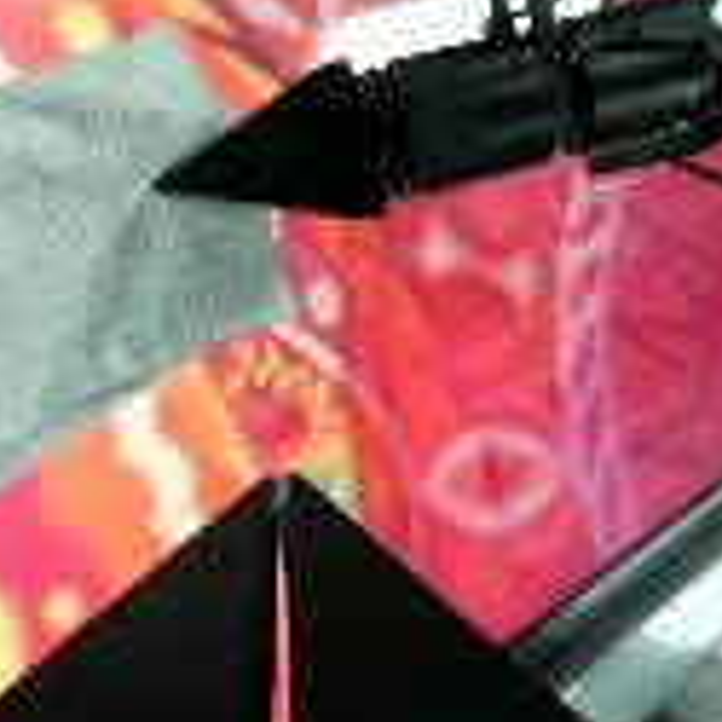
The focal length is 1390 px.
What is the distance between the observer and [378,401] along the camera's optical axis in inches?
24.97

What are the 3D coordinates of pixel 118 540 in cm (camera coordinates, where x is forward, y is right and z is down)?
(53.1, -9.3, 6.9)

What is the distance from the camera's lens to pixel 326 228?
62.9 centimetres

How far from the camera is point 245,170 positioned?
1.811 feet

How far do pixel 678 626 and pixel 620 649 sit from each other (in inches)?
1.91

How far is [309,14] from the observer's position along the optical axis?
25.27 inches

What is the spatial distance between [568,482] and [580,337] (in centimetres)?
7.7

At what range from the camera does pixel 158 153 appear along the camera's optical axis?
1.860ft

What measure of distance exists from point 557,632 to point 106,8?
0.377m

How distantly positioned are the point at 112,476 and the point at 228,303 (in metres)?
0.093

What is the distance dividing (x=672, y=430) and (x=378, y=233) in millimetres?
237

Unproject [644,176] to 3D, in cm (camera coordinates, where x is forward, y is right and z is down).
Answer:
(79.8, 16.1, -10.5)

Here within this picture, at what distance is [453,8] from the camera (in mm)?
709

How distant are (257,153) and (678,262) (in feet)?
1.124

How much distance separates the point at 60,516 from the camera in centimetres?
51.6

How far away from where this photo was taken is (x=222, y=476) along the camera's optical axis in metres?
0.568

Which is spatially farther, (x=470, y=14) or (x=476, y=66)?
(x=470, y=14)

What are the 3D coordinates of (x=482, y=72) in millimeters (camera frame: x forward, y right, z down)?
(514, 45, -107)

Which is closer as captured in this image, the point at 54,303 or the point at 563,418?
the point at 54,303

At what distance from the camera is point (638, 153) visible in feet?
1.700
